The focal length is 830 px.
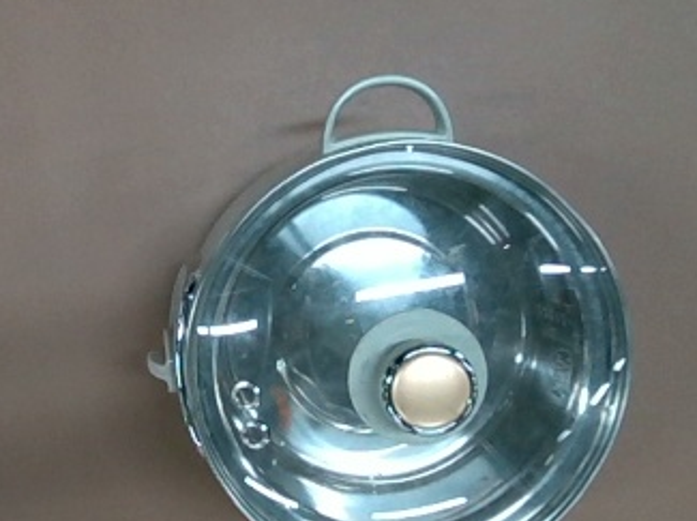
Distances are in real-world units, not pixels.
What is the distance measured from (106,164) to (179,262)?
0.084m

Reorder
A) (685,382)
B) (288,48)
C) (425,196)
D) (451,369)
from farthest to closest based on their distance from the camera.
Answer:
(685,382) → (288,48) → (425,196) → (451,369)

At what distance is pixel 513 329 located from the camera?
0.527 meters

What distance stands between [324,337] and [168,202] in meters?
0.141

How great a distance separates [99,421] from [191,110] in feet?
0.742

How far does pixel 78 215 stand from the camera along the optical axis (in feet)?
1.810

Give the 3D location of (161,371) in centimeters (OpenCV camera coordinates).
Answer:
(-11.6, 7.0, 50.7)

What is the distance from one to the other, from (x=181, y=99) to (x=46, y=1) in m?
0.113

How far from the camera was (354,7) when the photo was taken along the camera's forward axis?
0.567 metres

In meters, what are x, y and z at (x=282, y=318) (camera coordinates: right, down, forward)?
(-0.044, 0.038, 0.538)

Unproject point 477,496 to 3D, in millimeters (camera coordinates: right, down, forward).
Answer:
(73, 138, 499)

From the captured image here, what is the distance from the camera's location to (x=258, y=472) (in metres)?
0.466

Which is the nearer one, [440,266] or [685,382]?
[440,266]

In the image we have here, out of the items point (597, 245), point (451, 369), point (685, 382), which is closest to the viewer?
point (451, 369)

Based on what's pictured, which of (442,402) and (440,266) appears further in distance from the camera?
(440,266)

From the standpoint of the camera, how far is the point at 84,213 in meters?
0.552

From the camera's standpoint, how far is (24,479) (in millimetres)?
561

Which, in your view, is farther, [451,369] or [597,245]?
[597,245]

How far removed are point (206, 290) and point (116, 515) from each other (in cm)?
22.1

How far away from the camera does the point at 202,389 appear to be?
457mm

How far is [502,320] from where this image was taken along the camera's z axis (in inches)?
20.90

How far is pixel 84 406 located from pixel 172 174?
17.4 centimetres

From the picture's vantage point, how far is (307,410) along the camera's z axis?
1.745 ft
